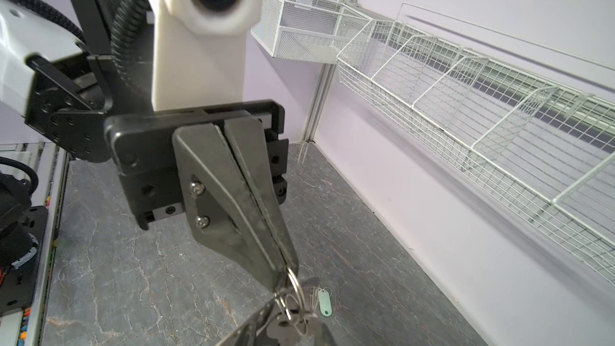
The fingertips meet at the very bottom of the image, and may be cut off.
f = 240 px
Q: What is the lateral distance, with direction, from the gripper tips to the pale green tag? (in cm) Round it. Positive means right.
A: 8
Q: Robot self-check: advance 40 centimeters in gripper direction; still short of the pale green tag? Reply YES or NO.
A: NO
